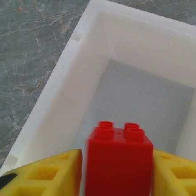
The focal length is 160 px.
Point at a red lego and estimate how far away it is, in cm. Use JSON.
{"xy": [119, 161], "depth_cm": 7.3}
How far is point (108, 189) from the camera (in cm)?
7.4
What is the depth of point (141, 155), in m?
0.073
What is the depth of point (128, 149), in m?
0.073
